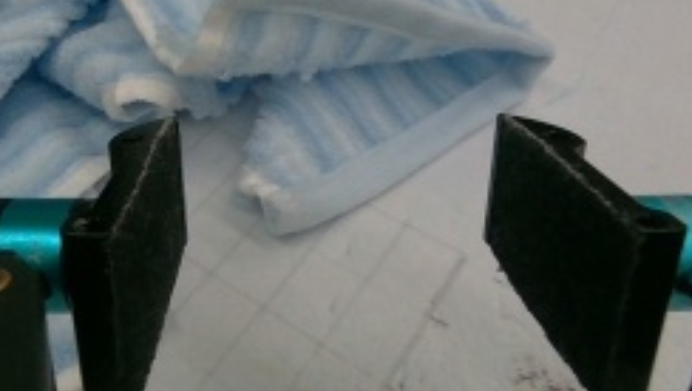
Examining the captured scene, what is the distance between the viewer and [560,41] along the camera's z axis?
258 millimetres

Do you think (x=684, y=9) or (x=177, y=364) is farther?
(x=684, y=9)

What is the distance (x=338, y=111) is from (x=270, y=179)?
0.131 feet

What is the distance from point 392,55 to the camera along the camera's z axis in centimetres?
20.8

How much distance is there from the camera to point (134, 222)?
78 millimetres

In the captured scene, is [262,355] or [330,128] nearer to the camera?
[262,355]

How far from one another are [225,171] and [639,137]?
143 mm

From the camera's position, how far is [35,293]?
6.3 cm

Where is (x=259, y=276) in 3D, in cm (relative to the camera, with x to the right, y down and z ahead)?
(-2.6, 2.4, 18.2)

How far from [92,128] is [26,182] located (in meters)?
0.028

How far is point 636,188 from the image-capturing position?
207 mm

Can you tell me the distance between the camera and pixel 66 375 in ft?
0.524

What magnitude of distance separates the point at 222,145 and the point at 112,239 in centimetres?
14.6

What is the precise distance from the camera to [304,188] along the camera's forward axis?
0.203 metres

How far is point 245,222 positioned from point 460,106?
92mm

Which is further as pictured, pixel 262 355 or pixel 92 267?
pixel 262 355

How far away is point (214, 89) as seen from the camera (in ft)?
0.665

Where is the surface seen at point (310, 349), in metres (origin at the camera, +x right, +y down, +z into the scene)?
(-0.010, 0.041, 0.169)

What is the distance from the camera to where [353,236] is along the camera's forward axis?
0.193m

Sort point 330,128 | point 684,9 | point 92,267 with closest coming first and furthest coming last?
point 92,267, point 330,128, point 684,9

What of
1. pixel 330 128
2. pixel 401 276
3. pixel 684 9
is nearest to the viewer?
pixel 401 276

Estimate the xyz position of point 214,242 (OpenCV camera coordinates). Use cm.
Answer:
(-4.1, 1.4, 18.8)

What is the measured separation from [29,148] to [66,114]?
0.058 ft
